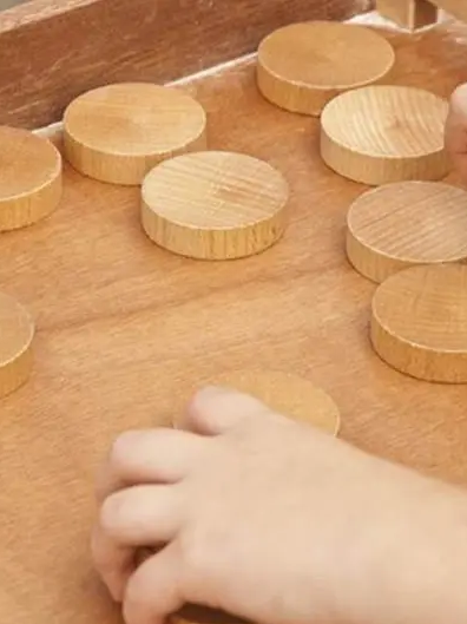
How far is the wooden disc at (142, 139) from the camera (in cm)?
111.3
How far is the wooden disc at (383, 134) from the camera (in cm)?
111.9
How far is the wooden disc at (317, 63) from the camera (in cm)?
116.1
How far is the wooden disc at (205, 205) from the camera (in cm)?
108.0
